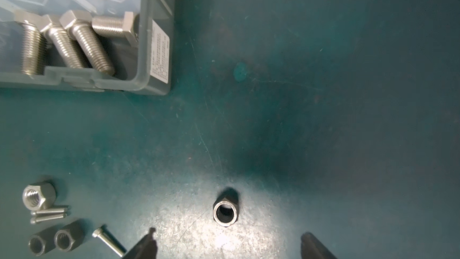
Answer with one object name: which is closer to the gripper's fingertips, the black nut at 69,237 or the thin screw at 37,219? black nut
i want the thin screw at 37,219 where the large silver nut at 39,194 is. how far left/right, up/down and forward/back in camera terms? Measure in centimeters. 1 right, 3 up, 1 back
